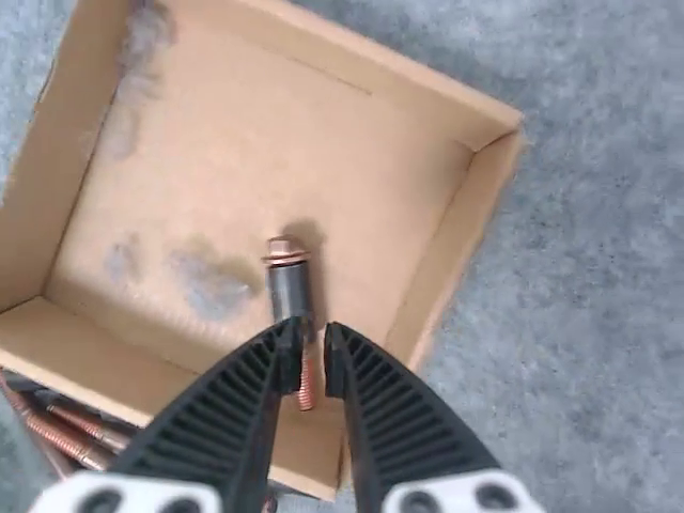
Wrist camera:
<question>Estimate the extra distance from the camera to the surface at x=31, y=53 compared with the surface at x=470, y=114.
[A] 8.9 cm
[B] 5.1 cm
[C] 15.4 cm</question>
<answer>[B]</answer>
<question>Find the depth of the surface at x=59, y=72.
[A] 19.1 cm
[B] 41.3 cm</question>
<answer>[A]</answer>
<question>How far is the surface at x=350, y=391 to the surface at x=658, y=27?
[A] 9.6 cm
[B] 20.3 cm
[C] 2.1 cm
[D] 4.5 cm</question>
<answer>[B]</answer>
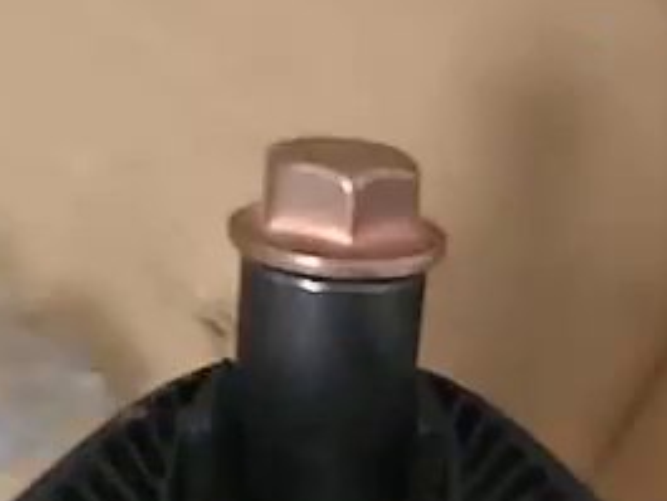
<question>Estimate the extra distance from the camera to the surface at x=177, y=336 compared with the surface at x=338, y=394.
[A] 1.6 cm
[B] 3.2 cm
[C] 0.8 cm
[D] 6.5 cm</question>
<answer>[D]</answer>
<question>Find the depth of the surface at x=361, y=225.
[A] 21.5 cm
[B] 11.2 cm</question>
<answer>[B]</answer>
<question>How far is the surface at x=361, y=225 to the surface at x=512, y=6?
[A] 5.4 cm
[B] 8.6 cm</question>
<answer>[B]</answer>
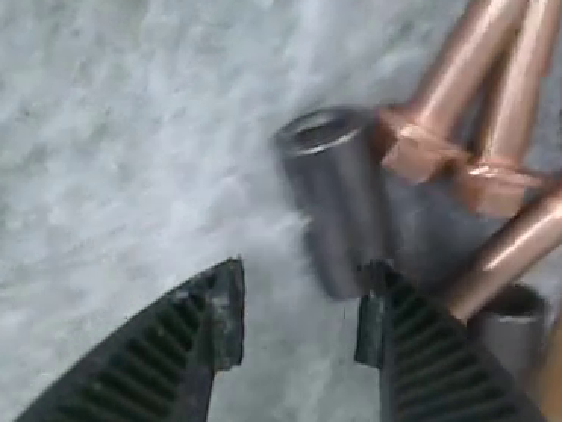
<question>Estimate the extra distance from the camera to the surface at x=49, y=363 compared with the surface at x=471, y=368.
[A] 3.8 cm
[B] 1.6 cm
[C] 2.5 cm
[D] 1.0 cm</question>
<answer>[A]</answer>
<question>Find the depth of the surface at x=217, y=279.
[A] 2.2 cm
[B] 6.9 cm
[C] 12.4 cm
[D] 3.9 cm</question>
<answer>[C]</answer>
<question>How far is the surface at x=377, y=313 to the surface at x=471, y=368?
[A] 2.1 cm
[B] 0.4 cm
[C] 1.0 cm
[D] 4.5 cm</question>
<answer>[A]</answer>
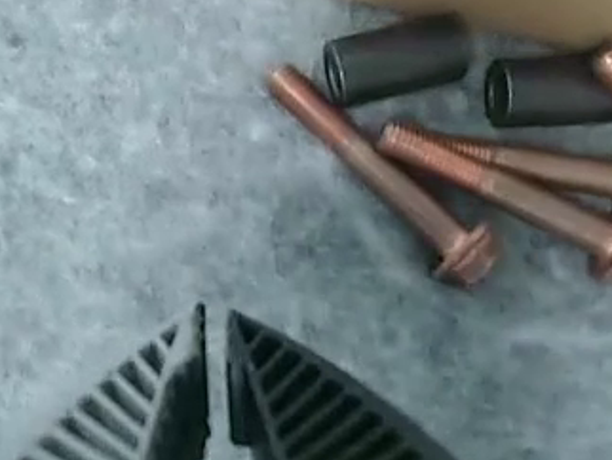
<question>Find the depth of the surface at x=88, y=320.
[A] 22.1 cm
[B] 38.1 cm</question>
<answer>[A]</answer>
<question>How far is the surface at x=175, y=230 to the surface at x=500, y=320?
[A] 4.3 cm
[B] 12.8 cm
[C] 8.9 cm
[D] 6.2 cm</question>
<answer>[C]</answer>
